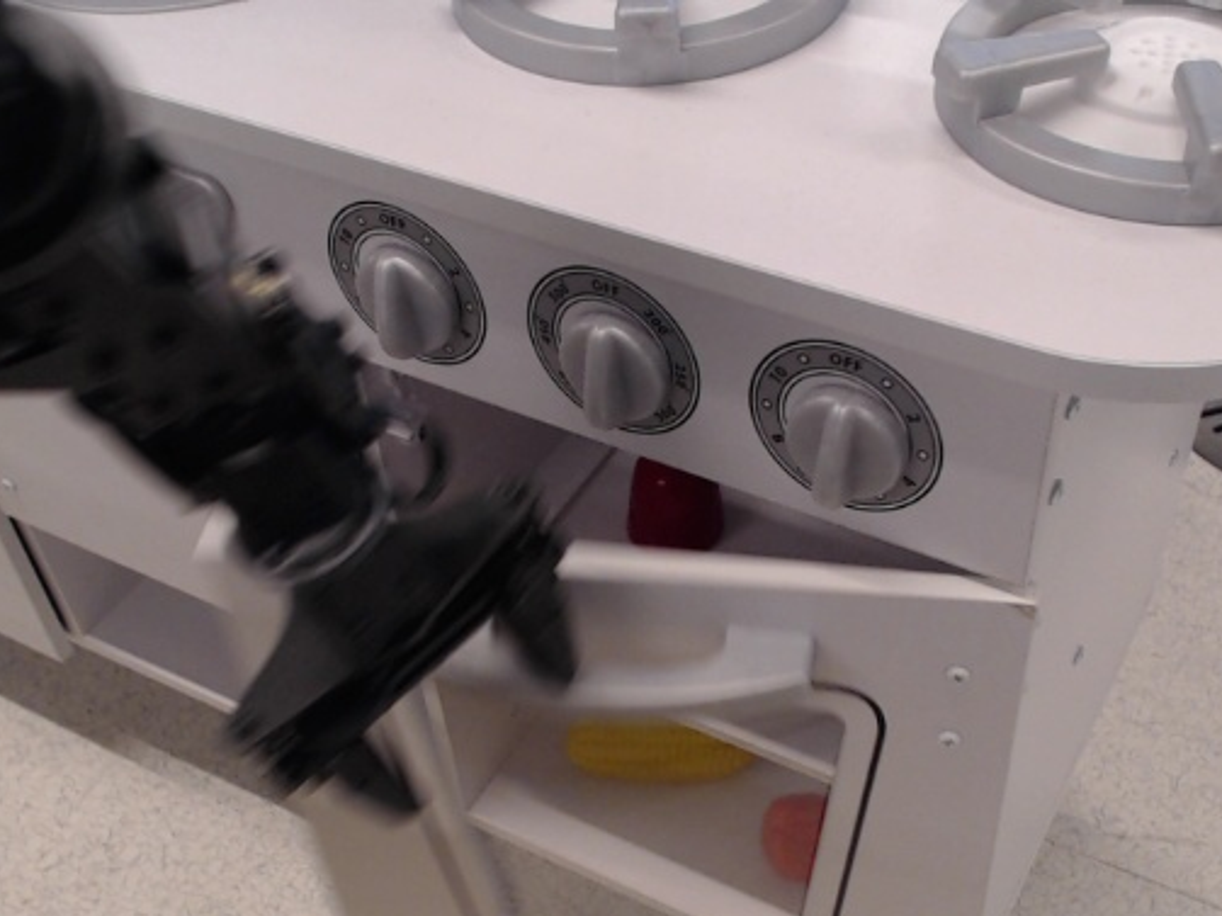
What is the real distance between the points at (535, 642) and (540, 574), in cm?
2.5
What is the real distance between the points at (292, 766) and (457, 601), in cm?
6.4
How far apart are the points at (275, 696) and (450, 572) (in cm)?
5.6
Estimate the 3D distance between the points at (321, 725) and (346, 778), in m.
0.02
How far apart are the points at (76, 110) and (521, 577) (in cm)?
20.5
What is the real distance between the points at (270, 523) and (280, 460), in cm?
2.0
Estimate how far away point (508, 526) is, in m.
0.41
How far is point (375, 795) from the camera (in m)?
0.42
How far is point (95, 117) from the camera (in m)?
0.23
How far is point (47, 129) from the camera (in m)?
0.23
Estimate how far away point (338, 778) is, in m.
0.40
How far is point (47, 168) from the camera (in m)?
0.23
